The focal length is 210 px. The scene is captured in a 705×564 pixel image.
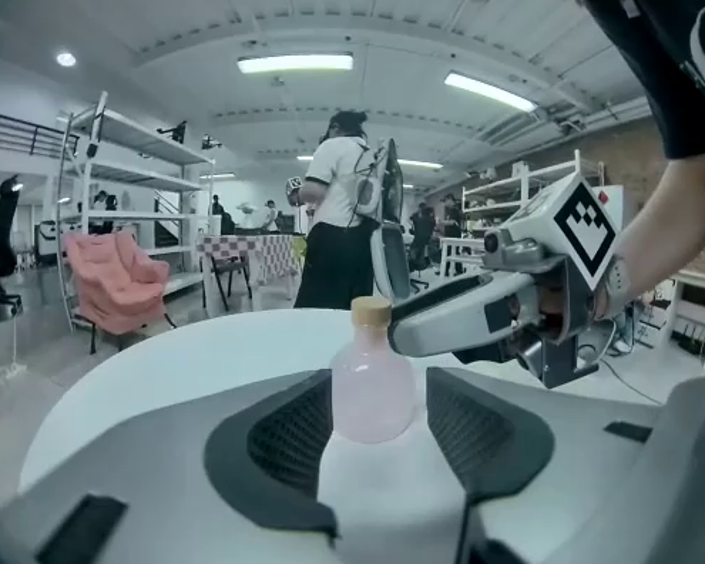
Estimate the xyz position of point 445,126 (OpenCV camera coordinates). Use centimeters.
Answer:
(159.7, -280.6, 304.7)

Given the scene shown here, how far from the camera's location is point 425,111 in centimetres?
274.6

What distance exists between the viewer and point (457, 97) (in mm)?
2205

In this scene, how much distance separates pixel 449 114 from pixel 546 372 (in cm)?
408.6

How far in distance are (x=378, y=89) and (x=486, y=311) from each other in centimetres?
349.5

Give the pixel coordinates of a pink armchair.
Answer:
(113,281)

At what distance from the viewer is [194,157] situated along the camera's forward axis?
7.705 feet

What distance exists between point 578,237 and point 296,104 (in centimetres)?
404.5

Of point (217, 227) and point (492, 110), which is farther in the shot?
point (492, 110)

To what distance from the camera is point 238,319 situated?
0.394 m

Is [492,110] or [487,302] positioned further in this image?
[492,110]

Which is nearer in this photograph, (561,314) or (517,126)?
(561,314)

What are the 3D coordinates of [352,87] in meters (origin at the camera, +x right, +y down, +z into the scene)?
(-0.083, -2.696, 2.334)

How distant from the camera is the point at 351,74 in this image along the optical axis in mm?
2059

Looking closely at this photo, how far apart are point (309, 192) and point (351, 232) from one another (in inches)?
11.29

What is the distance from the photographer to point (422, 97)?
2.376m

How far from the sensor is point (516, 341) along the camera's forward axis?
0.493ft

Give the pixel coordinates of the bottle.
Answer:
(371, 389)

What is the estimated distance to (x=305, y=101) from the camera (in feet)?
8.946
